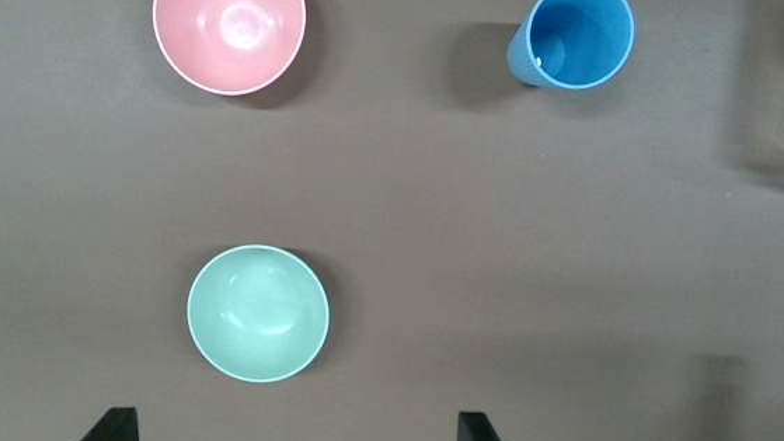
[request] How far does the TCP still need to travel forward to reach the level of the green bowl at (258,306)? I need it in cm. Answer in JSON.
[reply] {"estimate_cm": 39.5}
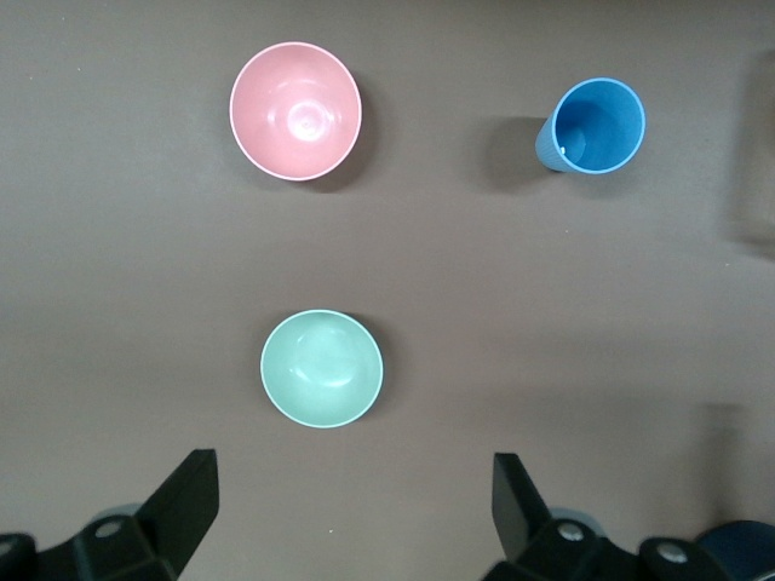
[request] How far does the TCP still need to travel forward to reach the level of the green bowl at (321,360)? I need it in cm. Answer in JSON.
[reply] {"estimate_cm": 39.5}
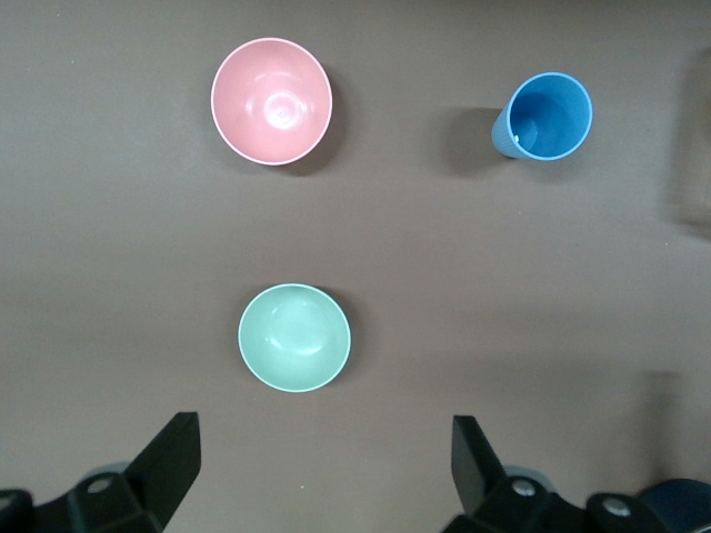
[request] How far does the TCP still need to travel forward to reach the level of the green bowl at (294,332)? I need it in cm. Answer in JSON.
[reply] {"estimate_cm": 39.5}
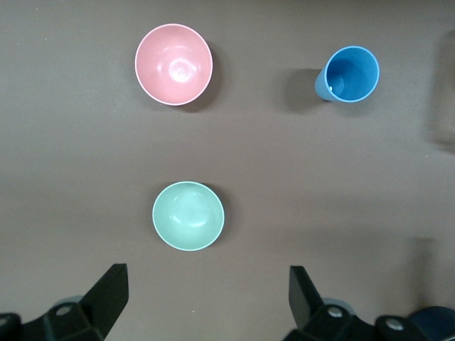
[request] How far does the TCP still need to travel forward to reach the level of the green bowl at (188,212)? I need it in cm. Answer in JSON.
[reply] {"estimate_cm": 39.4}
